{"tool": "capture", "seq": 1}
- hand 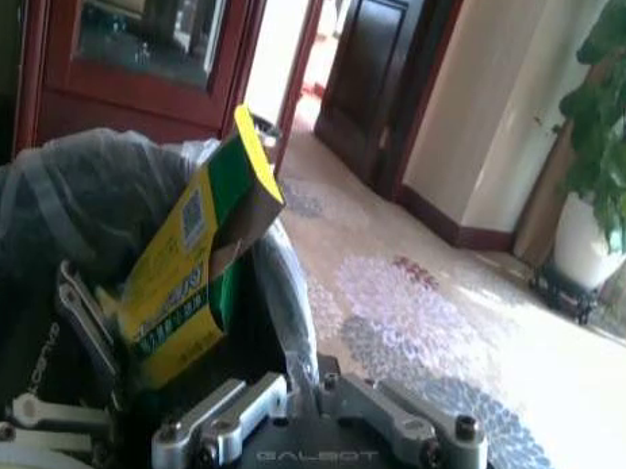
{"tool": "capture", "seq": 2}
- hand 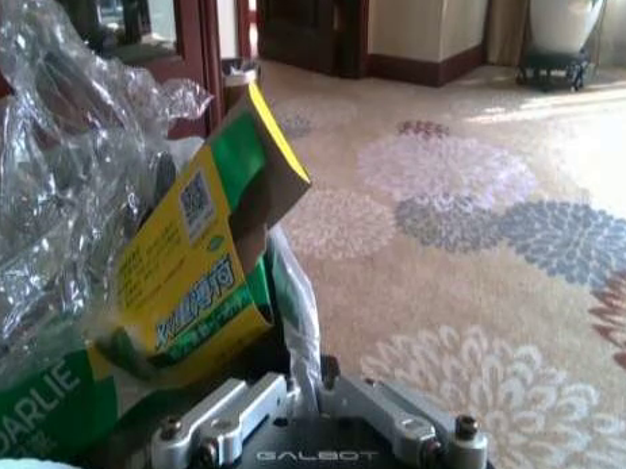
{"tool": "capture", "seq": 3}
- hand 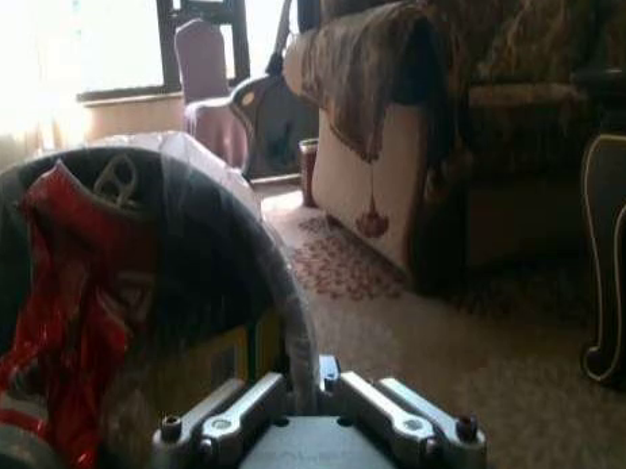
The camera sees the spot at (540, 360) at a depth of 1.11 meters.
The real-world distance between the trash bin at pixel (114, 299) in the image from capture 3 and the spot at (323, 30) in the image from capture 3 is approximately 1.50 meters.
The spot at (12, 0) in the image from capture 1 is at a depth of 0.91 meters.
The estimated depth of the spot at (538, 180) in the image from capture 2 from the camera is 1.41 meters.
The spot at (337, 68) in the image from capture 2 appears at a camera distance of 2.49 meters.
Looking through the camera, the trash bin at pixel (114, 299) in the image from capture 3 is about 0.23 meters away.
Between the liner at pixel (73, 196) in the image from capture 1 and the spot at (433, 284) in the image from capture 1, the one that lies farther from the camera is the spot at (433, 284) in the image from capture 1.
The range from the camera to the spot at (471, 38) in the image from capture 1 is 2.40 meters.
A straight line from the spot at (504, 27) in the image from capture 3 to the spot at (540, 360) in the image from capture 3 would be 1.18 meters long.
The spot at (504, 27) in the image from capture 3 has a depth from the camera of 1.87 meters.
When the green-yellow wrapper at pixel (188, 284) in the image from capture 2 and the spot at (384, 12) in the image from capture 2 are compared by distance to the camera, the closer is the green-yellow wrapper at pixel (188, 284) in the image from capture 2.
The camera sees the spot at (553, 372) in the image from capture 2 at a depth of 0.80 meters.
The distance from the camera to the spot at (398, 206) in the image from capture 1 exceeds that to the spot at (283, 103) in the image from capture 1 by 0.67 meters.
